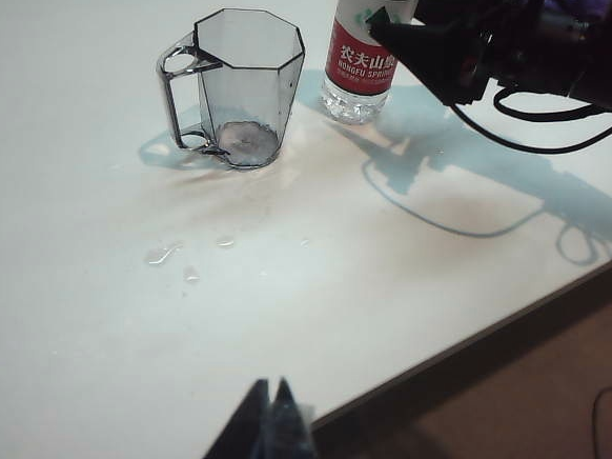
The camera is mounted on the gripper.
[INFO] forward distance from the jaw tips along the approach axis to the mug: 26.8 centimetres
[INFO] forward distance from the jaw tips along the approach axis to the bottle: 35.7 centimetres
[INFO] the bottle horizontal side vs hand: Right
[INFO] the mug left or right of hand: Left
